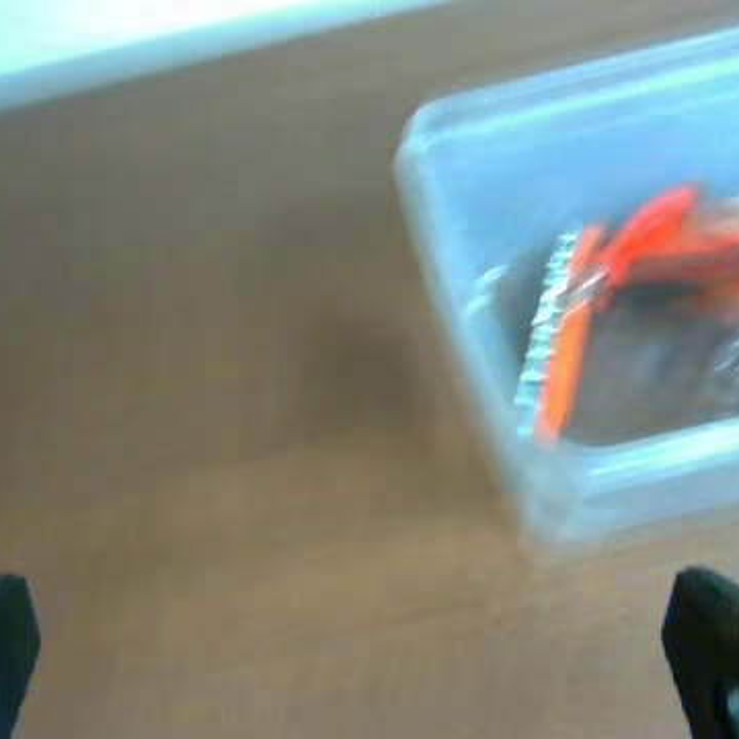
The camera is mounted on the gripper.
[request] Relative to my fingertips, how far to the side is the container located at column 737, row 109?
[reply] right: 18.9 centimeters
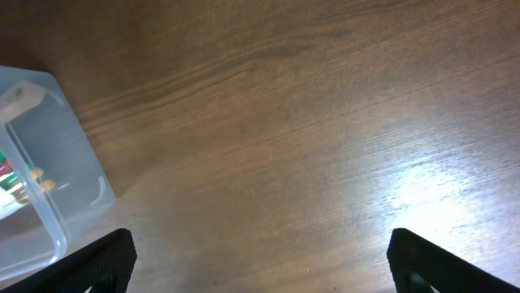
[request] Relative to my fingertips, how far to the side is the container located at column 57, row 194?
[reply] left: 18.1 centimeters
